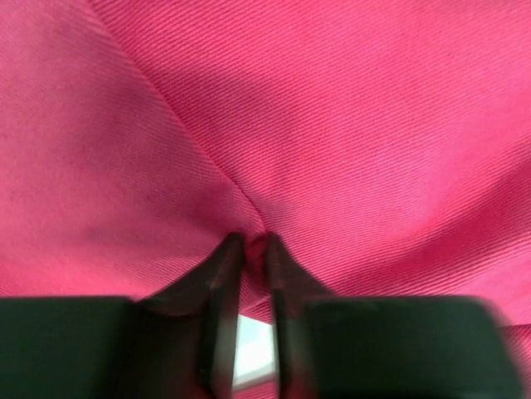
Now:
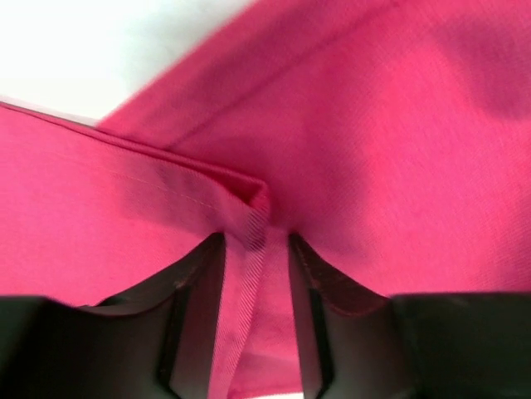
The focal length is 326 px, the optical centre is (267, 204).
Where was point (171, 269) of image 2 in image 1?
on the gripper
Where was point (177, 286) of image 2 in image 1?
on the gripper
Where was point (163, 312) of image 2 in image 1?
on the gripper
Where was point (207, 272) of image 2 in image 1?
on the gripper
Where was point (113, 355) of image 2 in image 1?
on the gripper
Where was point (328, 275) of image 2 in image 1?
on the gripper
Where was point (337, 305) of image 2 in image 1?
on the gripper
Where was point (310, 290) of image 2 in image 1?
on the gripper
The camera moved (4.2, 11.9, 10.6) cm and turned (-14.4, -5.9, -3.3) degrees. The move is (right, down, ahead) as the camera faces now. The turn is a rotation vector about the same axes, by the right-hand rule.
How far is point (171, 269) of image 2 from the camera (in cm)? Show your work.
Same point in image 1: it moves with the camera, so can't triangulate
Depth by eye ≈ 9.9 cm
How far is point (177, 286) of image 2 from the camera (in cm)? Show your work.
Same point in image 1: it moves with the camera, so can't triangulate
Depth by eye ≈ 8.4 cm
